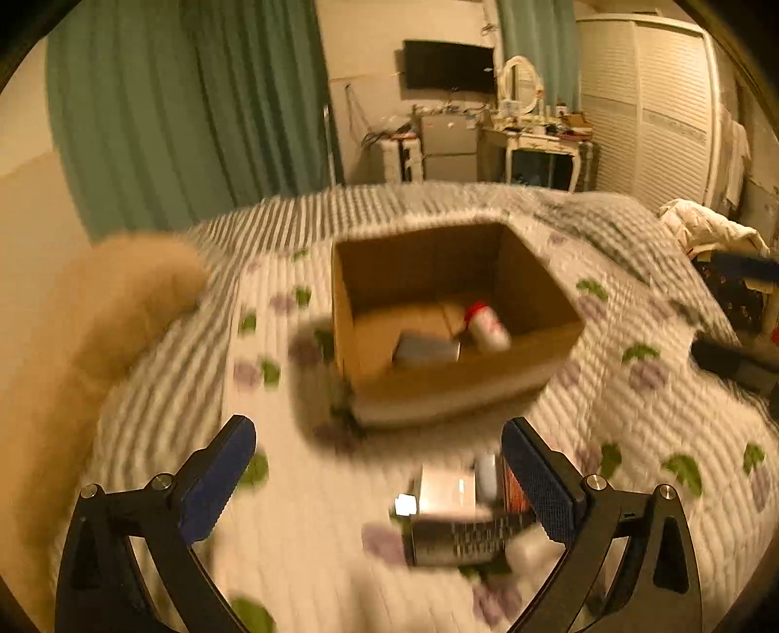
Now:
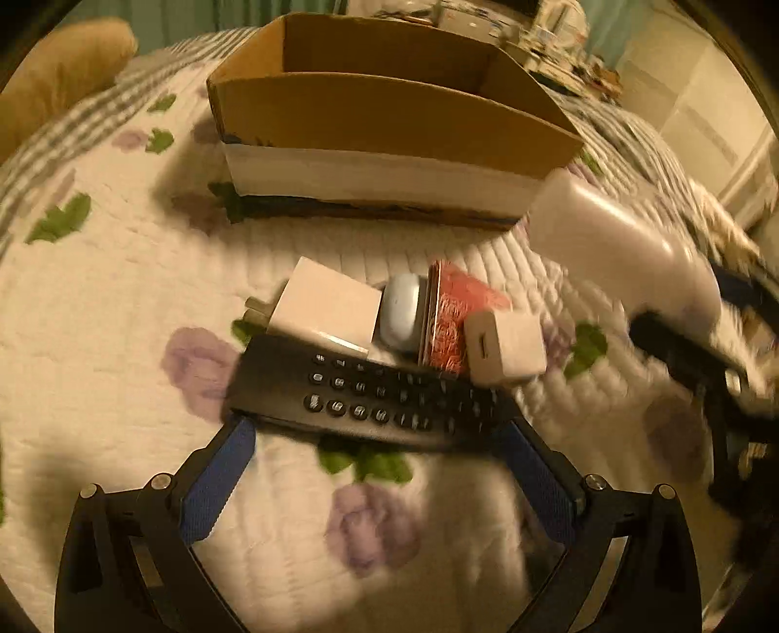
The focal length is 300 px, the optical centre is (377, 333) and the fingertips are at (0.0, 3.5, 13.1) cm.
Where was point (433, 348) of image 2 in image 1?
[511, 498]
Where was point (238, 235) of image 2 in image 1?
[370, 452]
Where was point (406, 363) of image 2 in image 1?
[497, 510]
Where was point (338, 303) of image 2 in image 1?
[451, 488]
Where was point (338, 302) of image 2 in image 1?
[451, 488]
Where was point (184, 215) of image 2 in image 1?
[331, 447]
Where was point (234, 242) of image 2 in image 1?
[369, 458]
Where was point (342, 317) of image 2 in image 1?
[456, 496]
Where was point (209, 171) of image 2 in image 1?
[322, 396]
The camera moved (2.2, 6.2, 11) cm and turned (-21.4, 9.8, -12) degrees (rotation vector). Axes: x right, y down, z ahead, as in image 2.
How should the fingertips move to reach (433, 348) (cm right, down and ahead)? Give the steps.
Same point in image 1: (511, 498)
Lens distortion: too large to triangulate
Estimated depth ≈ 15.3 cm
Right of the camera = (x − centre x) × depth ÷ focal length = (433 − 377) × 15.3 ÷ 300 = 2.9 cm
Down from the camera = (y − centre y) × depth ÷ focal length = (348 − 333) × 15.3 ÷ 300 = 0.8 cm
From the fingertips = (right, down, depth) − fingertips = (2.9, 0.8, 15.3) − (0.0, 3.5, 13.1) = (2.9, -2.7, 2.2) cm
Between the fingers? no
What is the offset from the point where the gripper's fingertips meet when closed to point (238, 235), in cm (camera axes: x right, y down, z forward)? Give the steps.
Same point in image 1: (370, 452)
Lens distortion: too large to triangulate
Estimated depth ≈ 17.1 cm
Right of the camera ≈ -9.0 cm
Down from the camera ≈ -6.3 cm
From the fingertips = (right, down, depth) − fingertips = (-9.0, -6.3, 17.1) − (0.0, 3.5, 13.1) = (-9.0, -9.8, 4.0) cm
Between the fingers? no
